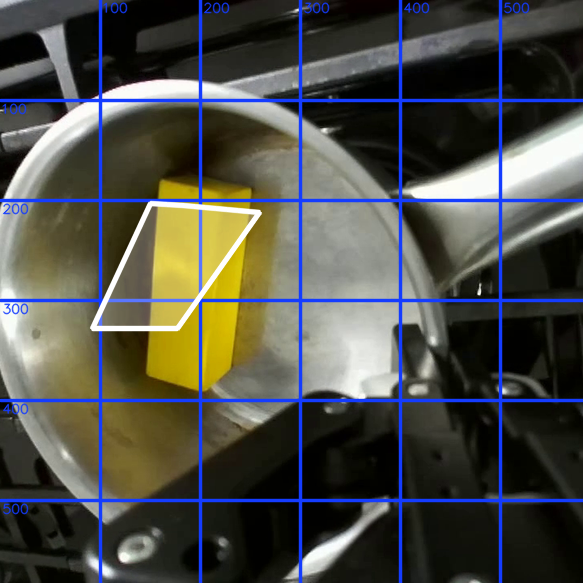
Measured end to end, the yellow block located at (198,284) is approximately 8.3 cm.
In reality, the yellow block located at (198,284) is 3.4 cm wide.
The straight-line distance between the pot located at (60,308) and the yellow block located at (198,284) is 5.2 cm.
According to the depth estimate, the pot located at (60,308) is 22.2 cm from the camera.
